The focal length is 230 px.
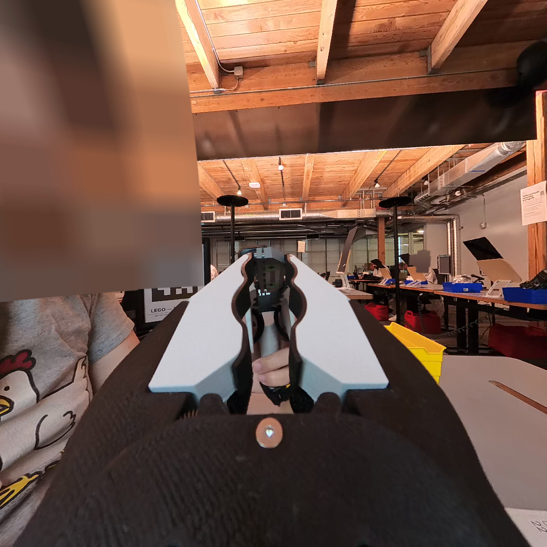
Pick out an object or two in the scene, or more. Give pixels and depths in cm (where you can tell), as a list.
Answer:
- assembly (267,273): 15.6 cm
- yellow bin (420,352)

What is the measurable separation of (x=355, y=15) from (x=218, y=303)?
11.176ft

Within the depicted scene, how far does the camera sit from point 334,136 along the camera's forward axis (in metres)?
2.705

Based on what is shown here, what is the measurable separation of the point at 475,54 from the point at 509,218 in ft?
12.847

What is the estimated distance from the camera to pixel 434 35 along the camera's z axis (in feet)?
8.012

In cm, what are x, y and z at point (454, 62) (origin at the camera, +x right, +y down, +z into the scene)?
(202.7, -236.6, 257.3)

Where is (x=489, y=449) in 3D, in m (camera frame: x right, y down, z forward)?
(0.282, 0.229, 0.299)

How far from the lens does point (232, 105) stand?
2.812 metres

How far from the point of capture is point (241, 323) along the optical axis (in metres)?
0.085

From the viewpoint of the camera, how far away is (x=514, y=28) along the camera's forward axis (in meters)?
2.382

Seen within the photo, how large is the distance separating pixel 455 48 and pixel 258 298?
13.171ft

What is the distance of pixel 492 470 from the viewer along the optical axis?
0.268 meters

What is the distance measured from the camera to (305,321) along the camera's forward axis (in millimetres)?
84

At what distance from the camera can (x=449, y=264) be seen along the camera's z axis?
363.9 centimetres

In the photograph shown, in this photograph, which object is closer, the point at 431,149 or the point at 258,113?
the point at 258,113

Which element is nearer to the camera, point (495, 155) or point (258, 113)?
point (258, 113)

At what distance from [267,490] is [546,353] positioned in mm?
3811
